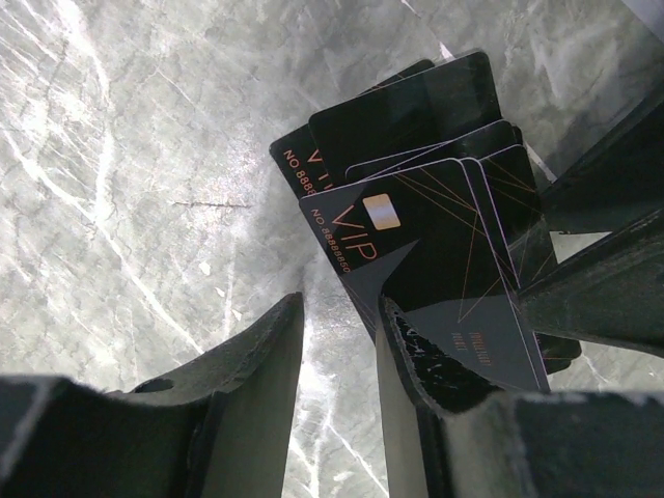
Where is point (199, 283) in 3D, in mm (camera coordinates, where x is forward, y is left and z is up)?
(156, 45, -12)

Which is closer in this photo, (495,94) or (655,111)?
(655,111)

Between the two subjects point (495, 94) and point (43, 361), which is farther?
point (43, 361)

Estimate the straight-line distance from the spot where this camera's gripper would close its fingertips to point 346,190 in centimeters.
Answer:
3.8

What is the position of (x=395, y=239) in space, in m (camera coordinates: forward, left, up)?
(0.142, -0.021, 0.003)

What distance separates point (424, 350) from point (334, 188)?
6.1 cm

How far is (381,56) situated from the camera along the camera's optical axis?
124 millimetres

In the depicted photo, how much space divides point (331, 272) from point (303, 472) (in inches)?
3.97

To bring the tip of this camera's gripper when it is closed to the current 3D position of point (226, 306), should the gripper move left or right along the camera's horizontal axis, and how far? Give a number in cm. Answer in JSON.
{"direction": "left", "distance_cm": 3.9}

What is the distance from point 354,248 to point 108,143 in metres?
0.080

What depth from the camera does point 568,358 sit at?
0.162 metres

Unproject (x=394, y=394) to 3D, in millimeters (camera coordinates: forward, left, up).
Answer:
(84, -12, -27)

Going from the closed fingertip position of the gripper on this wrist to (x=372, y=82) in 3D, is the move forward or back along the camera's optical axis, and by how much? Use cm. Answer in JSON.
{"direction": "back", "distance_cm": 2.3}

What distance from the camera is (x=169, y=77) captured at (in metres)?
0.128

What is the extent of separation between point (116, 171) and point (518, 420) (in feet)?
0.455

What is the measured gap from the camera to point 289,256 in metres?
0.151

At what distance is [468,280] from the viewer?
0.480ft

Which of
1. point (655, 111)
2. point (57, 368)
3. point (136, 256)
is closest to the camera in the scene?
point (655, 111)

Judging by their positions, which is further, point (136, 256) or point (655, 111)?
point (136, 256)

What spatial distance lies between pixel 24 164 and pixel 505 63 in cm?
14.5

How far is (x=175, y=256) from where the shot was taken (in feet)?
0.498

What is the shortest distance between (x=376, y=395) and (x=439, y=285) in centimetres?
5.7

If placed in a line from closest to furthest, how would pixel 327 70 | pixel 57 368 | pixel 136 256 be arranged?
1. pixel 327 70
2. pixel 136 256
3. pixel 57 368

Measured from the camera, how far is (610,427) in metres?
0.031

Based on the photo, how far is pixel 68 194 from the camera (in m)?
0.143

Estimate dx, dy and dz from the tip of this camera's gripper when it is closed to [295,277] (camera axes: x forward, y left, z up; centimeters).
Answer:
(0.5, 1.5, 0.9)

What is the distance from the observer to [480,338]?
0.519 feet
